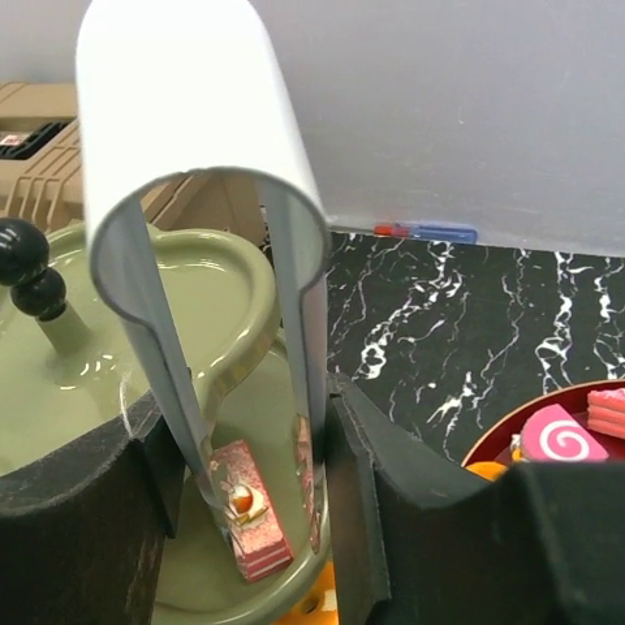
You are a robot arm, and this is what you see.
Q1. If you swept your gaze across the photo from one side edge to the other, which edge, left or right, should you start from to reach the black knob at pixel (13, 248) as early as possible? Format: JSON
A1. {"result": "left"}

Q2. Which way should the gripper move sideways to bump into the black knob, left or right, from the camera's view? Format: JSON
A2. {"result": "left"}

